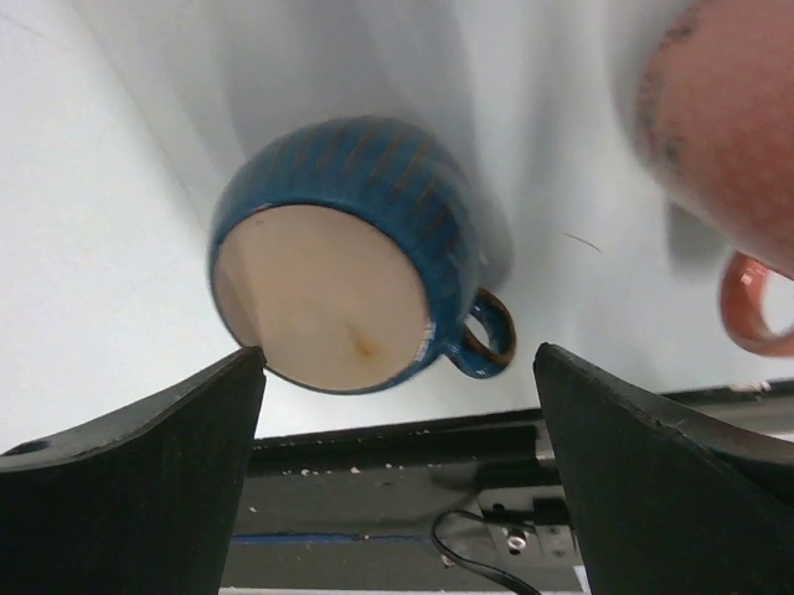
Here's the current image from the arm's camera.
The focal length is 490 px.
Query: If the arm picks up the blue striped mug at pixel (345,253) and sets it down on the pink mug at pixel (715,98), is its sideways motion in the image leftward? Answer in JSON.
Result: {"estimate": "no"}
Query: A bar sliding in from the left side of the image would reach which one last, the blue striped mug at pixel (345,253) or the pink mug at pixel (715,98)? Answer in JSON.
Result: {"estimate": "the pink mug"}
